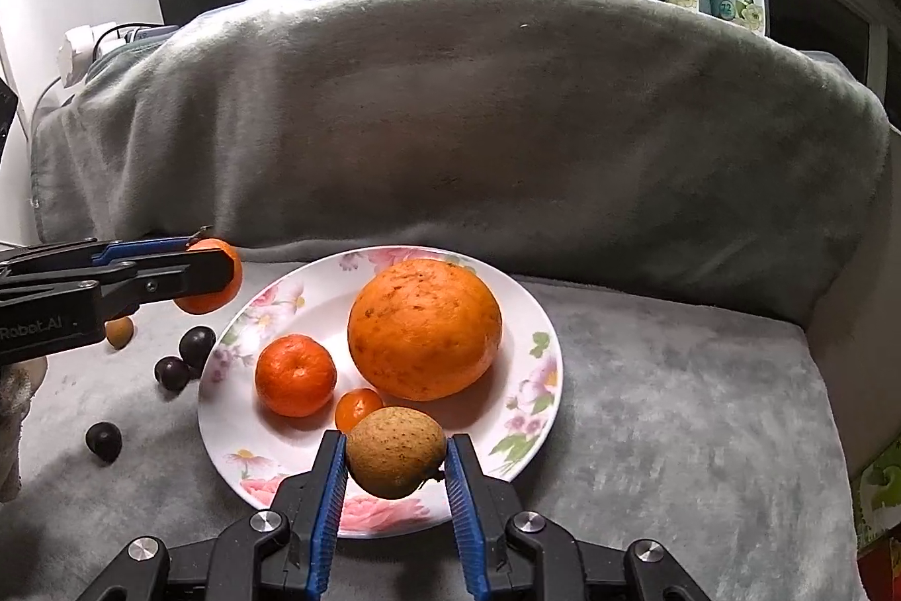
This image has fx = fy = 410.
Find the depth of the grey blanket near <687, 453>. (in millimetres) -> 157 mm.
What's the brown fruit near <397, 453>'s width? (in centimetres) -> 2.9 cm.
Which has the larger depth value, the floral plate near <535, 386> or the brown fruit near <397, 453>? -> The floral plate.
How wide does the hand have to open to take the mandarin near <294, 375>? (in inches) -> 1.6 in.
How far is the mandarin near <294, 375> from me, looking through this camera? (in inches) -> 7.4 in.
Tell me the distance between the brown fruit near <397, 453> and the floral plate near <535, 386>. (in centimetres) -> 9.3 cm.
